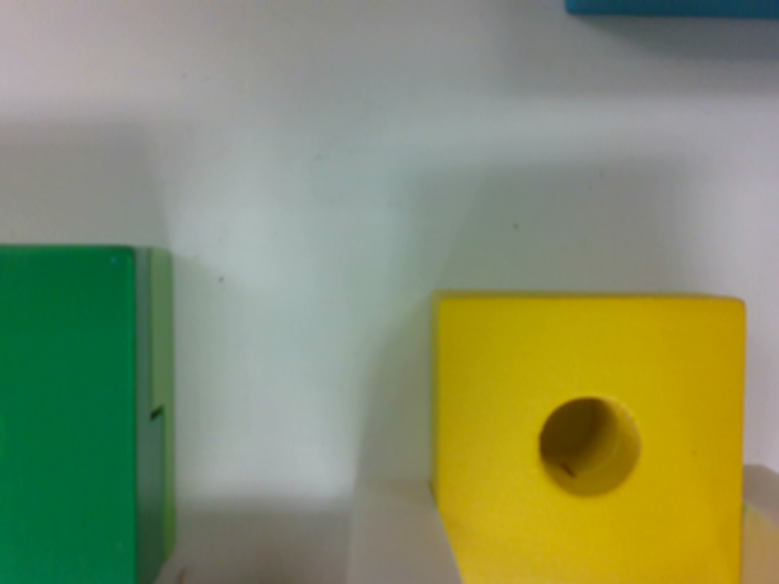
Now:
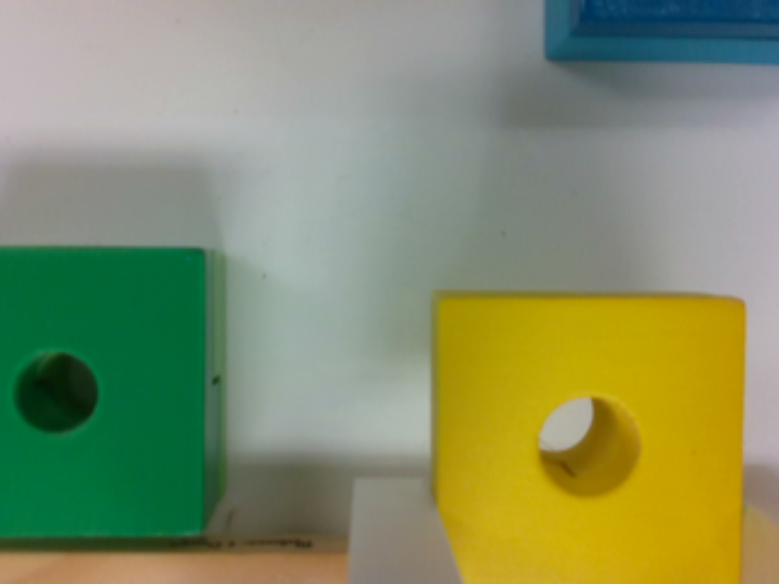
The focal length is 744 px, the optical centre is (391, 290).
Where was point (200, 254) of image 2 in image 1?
[130, 254]
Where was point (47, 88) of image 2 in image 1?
out of view
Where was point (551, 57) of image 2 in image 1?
[572, 11]
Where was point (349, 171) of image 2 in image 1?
[325, 150]
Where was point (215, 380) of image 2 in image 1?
[155, 413]
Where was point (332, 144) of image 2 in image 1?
[304, 116]
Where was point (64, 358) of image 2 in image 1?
out of view
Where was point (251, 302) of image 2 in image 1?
[205, 312]
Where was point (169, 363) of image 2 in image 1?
[89, 396]
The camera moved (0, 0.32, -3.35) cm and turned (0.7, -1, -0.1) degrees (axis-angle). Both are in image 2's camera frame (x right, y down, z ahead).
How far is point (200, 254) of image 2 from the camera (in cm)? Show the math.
Match in image 1: (130, 254)
Lens distortion: small
Without the rotation = (130, 254) rotated by (-0.7, 1, 0.1) degrees = (145, 263)
Shift in x = 145 - 200 = -55 px
Pixels from centre = 145 - 391 = -246 px
Depth = (focal length * move right - pixels from centre * move ahead) / shift = (744 * 0 - (-246) * (-3.35)) / (-55) = (0 - 824.1) / (-55) = -824.1 / (-55) = 15.0 cm
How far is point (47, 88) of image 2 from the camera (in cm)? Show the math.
Match in image 1: out of view, so can't triangulate
Depth ≈ 17.6 cm
